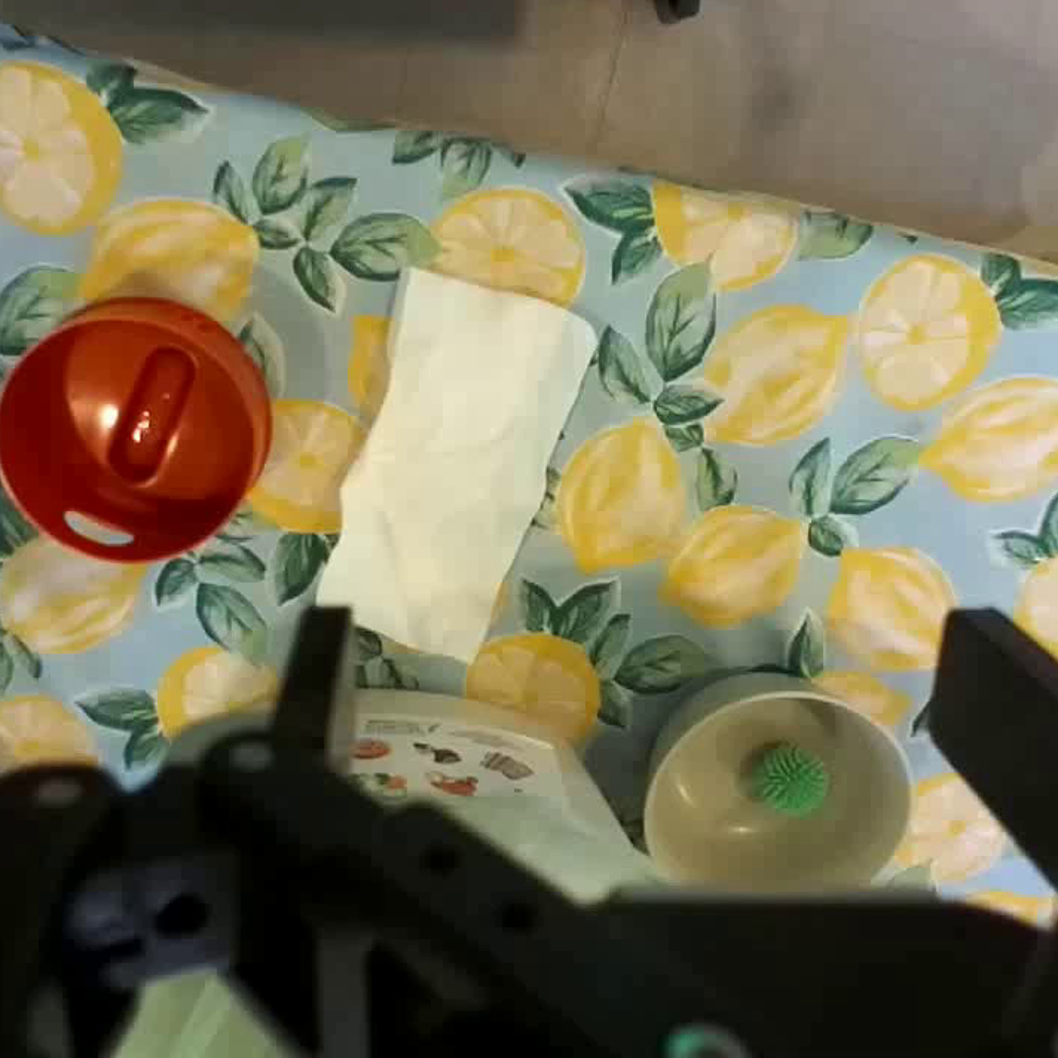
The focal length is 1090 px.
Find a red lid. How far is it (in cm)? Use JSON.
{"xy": [135, 409], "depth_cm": 55.2}
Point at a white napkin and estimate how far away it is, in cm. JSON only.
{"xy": [446, 483], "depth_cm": 56.5}
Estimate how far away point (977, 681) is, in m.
0.15
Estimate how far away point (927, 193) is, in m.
1.28
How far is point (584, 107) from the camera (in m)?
1.25
